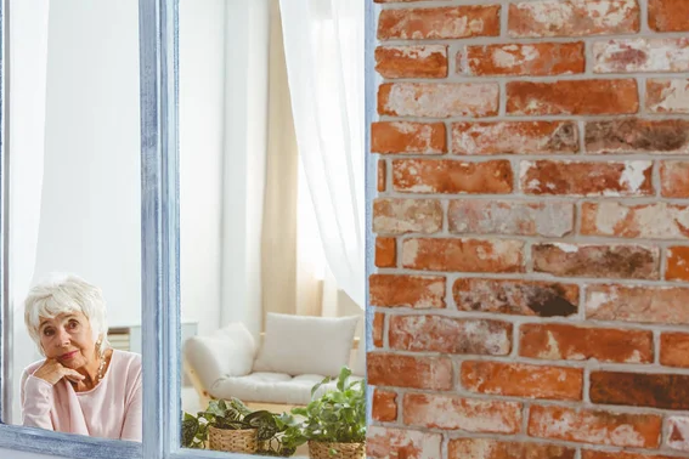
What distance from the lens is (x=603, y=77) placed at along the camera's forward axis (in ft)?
5.02

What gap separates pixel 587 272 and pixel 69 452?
5.41 feet

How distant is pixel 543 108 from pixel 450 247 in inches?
12.2

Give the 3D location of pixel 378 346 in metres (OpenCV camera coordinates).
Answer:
(0.07, 0.23, 1.67)

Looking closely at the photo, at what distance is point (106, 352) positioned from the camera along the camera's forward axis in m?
2.48

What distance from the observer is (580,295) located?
155cm

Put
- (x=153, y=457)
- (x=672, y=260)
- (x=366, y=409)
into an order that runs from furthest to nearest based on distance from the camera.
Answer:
(x=153, y=457), (x=366, y=409), (x=672, y=260)

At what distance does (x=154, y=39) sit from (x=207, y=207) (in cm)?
48

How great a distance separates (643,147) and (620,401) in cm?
46

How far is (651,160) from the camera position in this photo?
59.3 inches

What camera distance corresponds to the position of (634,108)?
151 centimetres

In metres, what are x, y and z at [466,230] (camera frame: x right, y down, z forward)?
(0.23, 0.00, 1.61)

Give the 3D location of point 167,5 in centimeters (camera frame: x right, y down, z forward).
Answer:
(-49, -62, 234)

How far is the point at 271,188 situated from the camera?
89.2 inches

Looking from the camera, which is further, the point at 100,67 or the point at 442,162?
the point at 100,67

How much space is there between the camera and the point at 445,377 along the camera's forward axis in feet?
5.33

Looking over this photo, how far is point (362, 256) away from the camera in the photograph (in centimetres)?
213

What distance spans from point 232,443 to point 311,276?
20.3 inches

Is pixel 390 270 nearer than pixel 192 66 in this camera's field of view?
Yes

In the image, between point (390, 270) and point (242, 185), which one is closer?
point (390, 270)

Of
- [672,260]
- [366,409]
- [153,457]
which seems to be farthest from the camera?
[153,457]

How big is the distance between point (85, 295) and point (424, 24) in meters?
1.41

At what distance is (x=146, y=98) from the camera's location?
2.35m
